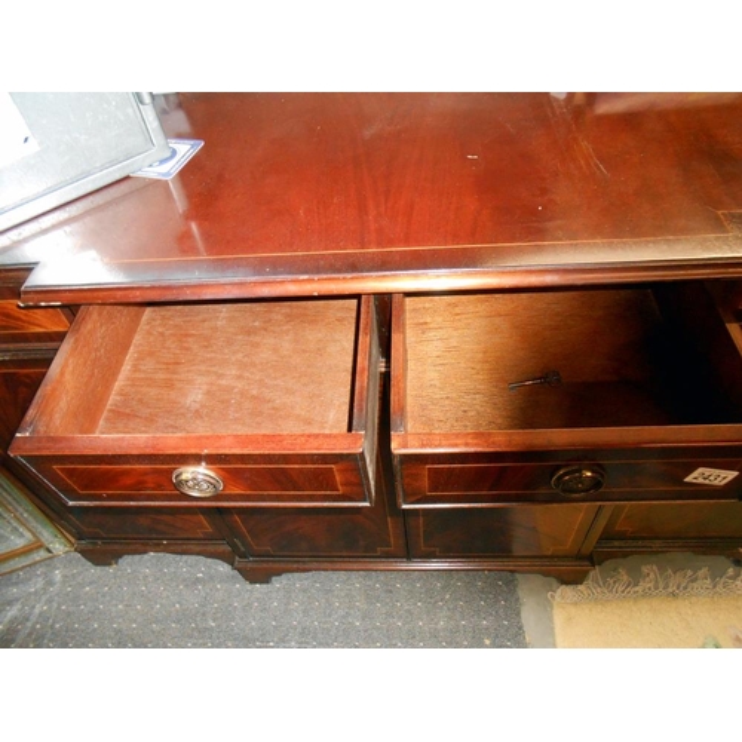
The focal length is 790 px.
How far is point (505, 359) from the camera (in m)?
0.914
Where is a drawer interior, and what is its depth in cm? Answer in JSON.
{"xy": [205, 370], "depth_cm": 89.6}
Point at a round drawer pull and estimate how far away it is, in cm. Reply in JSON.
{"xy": [196, 481], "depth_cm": 76.4}
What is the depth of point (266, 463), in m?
0.733
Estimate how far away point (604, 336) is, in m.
0.938
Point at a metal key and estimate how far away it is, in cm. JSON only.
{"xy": [540, 380], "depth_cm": 88.6}
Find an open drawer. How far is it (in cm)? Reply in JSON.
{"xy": [209, 407], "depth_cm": 86.7}
